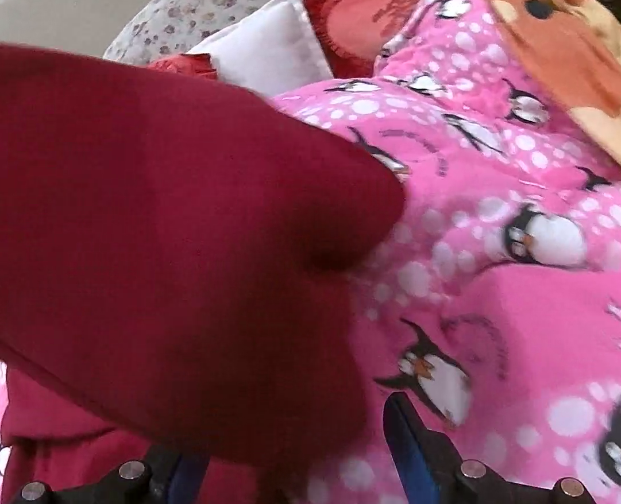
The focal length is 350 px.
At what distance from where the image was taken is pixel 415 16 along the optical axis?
0.343 metres

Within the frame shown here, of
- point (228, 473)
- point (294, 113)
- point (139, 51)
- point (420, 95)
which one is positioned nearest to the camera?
point (228, 473)

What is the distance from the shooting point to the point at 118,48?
75.1 cm

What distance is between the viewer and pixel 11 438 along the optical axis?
0.216 m

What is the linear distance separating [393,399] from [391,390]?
0.049 metres

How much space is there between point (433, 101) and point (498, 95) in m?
0.067

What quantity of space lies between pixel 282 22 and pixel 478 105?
0.523 meters

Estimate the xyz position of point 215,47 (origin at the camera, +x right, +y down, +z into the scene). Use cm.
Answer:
(-19.4, -45.0, 65.4)

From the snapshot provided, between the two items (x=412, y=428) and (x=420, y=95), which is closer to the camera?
(x=412, y=428)

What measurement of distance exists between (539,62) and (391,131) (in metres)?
0.151

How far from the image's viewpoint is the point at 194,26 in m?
0.709

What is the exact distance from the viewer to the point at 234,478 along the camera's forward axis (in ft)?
0.382

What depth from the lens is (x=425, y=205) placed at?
186 millimetres

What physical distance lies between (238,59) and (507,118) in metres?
0.543

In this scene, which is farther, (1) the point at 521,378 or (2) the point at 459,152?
(2) the point at 459,152

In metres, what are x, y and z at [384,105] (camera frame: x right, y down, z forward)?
(0.052, -0.104, 0.231)

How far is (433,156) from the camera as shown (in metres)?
0.199

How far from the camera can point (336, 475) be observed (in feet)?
0.411

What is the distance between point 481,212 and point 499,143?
0.119 meters

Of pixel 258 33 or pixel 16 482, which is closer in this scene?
pixel 16 482

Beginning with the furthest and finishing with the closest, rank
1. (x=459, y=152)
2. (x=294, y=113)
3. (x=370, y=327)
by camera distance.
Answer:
(x=294, y=113) > (x=459, y=152) > (x=370, y=327)

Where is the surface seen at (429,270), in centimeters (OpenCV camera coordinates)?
(6.4, 0.9, 18.4)

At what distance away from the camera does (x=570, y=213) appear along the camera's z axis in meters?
0.166
